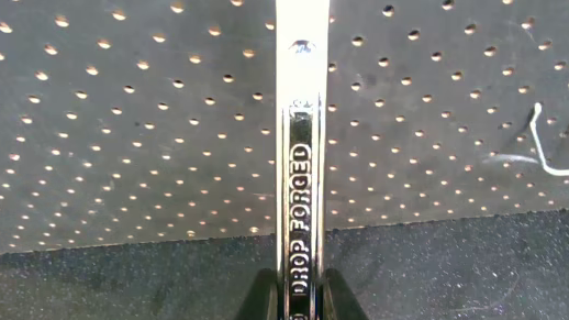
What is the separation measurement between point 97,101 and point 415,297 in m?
0.244

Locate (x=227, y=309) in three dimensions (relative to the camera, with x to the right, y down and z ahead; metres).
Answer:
(-0.042, 0.112, 0.267)

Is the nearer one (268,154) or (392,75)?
(392,75)

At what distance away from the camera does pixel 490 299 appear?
249 mm

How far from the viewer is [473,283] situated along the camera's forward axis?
25.7 centimetres

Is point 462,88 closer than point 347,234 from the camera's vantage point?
Yes

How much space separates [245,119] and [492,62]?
5.18 inches

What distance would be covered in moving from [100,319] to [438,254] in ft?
0.872

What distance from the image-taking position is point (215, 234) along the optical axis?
0.976ft

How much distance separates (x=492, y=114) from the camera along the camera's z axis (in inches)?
7.95

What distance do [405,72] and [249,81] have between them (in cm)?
7.9

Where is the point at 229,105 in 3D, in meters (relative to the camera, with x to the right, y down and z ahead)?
(-0.030, -0.030, 0.194)

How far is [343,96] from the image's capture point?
0.191 metres

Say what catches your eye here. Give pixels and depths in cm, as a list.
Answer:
- wrench (301,172): 7.9 cm

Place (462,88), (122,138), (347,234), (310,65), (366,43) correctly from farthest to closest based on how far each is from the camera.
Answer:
(347,234)
(122,138)
(462,88)
(366,43)
(310,65)

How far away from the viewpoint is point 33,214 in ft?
0.893

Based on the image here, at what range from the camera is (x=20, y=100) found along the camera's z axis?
7.47 inches

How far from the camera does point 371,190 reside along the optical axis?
0.838 feet
